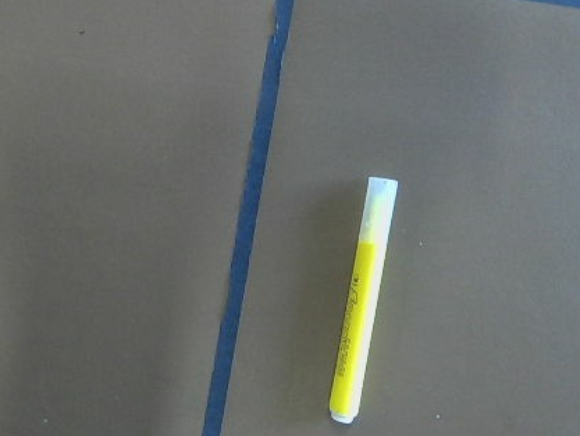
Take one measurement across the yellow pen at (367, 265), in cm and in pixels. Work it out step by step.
Actual span ~ 13.3 cm
Edges: (341, 422), (383, 178)
Span in the image = sqrt((383 - 341)**2 + (422 - 178)**2) = 248 px
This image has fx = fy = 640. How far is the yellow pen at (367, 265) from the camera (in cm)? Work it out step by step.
Depth = focal length * actual span / span in the image = 640 * 13.3 / 248 = 34.3 cm
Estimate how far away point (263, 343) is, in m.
0.358
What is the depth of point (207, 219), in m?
0.359
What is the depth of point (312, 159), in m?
0.356
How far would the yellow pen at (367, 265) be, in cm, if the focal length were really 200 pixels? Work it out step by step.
Depth = focal length * actual span / span in the image = 200 * 13.3 / 248 = 10.7 cm
